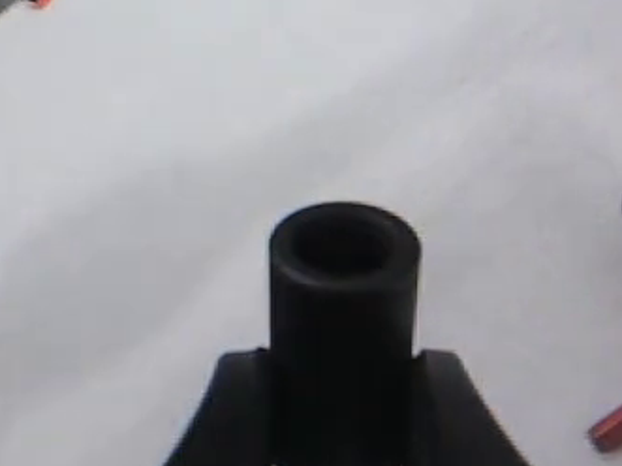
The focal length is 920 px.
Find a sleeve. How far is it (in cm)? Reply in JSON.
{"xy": [344, 312], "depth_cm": 10.2}
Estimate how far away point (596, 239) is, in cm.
34.4
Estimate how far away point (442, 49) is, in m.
0.442
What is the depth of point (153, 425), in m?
0.392
